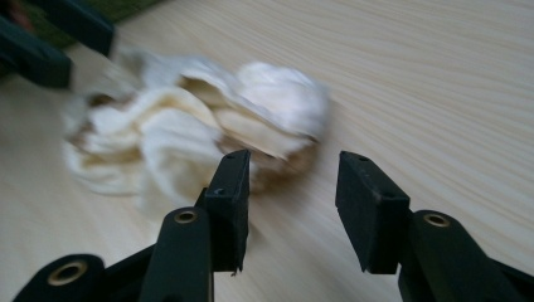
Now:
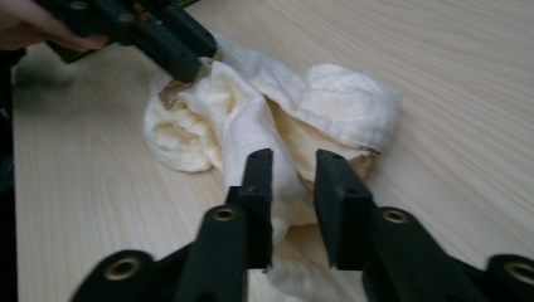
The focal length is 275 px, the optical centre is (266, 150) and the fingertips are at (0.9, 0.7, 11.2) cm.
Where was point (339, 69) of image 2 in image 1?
[270, 67]
